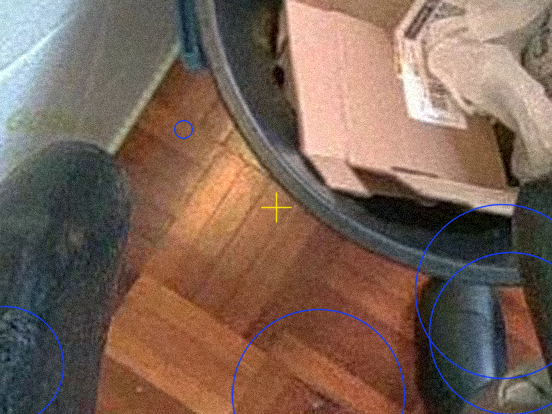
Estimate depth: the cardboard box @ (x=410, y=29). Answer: 0.506 meters
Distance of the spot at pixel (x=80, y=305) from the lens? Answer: 0.080 meters
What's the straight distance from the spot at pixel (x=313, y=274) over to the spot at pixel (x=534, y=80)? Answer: 0.248 meters
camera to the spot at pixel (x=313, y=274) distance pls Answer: 0.661 meters
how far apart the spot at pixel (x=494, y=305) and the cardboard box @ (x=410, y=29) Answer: 0.251 meters
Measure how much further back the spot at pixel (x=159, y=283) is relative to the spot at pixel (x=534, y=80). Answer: 0.174 meters
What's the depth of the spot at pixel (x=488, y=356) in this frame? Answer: 0.625 meters
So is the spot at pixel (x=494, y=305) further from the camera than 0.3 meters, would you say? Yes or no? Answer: Yes
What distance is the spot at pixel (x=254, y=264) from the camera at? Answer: 0.663 meters
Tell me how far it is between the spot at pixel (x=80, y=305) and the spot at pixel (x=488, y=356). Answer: 0.583 meters
